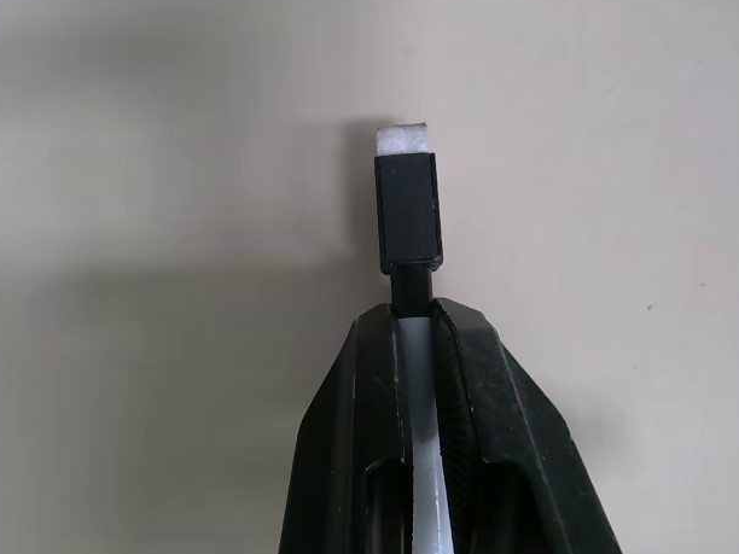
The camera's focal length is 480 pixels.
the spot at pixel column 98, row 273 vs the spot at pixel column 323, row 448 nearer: The spot at pixel column 323, row 448.
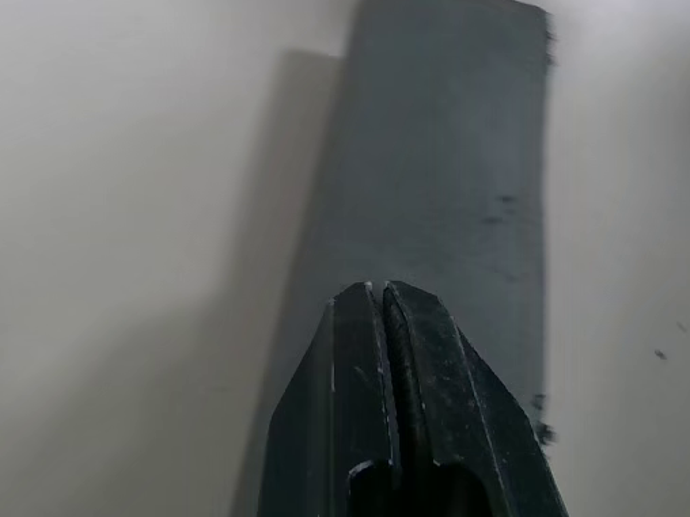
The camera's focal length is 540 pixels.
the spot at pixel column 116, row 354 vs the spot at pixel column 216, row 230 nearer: The spot at pixel column 116, row 354.
